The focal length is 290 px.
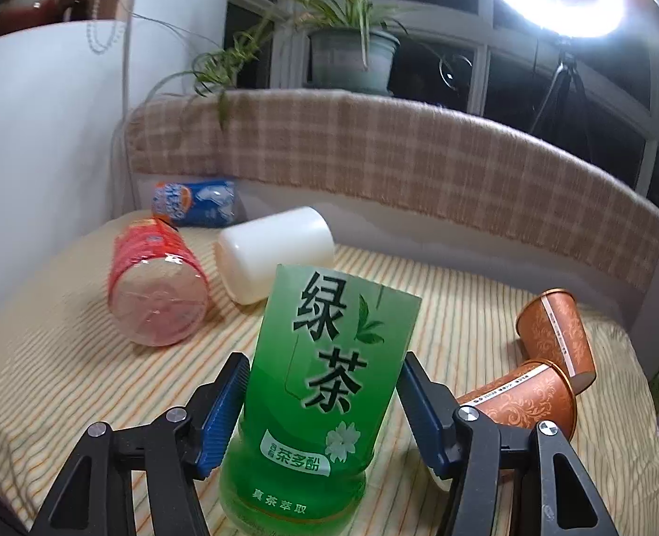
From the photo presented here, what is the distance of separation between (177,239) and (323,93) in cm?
24.2

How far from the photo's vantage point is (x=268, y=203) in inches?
15.71

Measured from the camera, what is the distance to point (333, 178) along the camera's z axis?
35.6 cm

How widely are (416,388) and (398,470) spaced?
97mm

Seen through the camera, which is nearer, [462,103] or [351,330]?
[351,330]

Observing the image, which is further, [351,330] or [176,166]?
[176,166]

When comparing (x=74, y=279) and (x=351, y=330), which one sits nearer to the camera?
(x=351, y=330)

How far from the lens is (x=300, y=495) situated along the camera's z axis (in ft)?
0.253

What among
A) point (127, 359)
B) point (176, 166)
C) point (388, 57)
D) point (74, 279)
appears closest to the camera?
point (127, 359)

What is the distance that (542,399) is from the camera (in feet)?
0.377

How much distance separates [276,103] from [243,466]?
14.65 inches

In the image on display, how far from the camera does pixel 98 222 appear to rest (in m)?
0.412

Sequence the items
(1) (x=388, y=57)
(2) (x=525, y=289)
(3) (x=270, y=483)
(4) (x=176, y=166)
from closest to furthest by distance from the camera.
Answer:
1. (3) (x=270, y=483)
2. (2) (x=525, y=289)
3. (1) (x=388, y=57)
4. (4) (x=176, y=166)

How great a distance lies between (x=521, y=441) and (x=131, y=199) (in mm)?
638

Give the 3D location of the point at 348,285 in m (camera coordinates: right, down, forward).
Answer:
(0.006, 0.005, 0.090)

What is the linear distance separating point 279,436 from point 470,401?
0.106 meters

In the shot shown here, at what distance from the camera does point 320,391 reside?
0.085 metres

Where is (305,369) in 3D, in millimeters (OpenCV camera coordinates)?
(-8, 32, 86)

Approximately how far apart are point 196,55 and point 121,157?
30.5 cm

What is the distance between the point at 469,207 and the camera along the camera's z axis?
316 millimetres

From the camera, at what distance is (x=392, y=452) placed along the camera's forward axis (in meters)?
0.151

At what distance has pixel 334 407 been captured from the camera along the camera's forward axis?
0.278 ft

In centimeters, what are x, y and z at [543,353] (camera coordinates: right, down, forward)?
(18.1, 6.9, 18.7)
